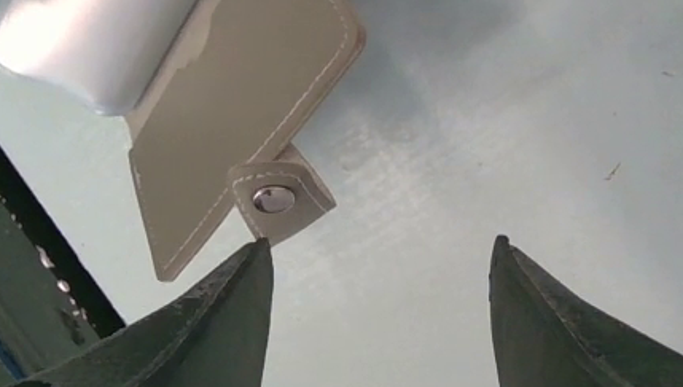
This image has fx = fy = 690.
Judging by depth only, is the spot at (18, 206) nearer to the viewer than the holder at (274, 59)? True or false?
False
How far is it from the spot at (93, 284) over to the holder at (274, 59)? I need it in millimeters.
Approx. 164mm
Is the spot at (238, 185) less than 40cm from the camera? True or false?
True
